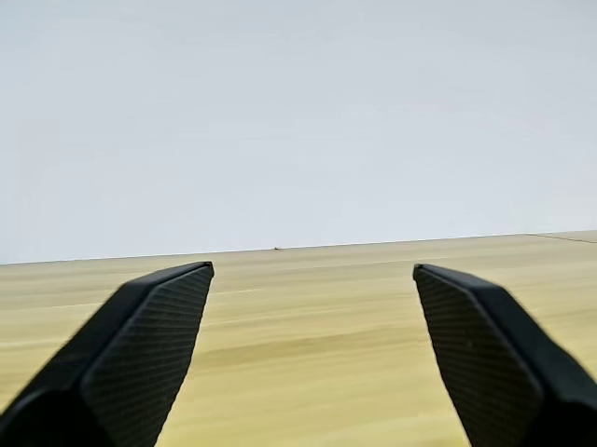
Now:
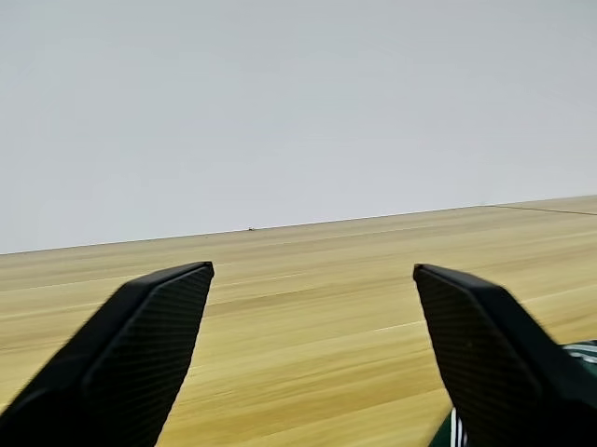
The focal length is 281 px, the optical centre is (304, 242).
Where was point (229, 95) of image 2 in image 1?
[264, 111]
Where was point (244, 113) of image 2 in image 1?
[278, 130]
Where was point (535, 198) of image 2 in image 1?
[586, 229]
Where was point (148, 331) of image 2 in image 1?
on the gripper
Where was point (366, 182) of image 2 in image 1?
[402, 206]
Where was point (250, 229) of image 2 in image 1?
[275, 248]
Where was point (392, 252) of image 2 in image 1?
hidden
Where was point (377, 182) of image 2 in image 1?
[414, 205]
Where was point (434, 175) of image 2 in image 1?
[476, 200]
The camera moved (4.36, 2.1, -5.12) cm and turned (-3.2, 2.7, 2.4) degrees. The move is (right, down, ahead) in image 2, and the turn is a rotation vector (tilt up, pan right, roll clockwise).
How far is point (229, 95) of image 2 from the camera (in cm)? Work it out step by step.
Same point in image 1: (264, 111)
Lens distortion: small
Without the rotation = (264, 111) rotated by (3.2, -2.7, -2.4) degrees = (243, 92)
Parallax in x = 243 - 229 = 14 px
Pixels from centre = 243 - 304 = -61 px
Depth = (focal length * move right - pixels from centre * move ahead) / parallax = (281 * 4.36 - (-61) * (-5.12)) / 14 = (1225.16 - 312.32) / 14 = 912.84 / 14 = 65.2 cm
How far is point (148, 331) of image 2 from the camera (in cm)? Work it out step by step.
Same point in image 1: it moves with the camera, so can't triangulate
Estimated depth: about 6.4 cm
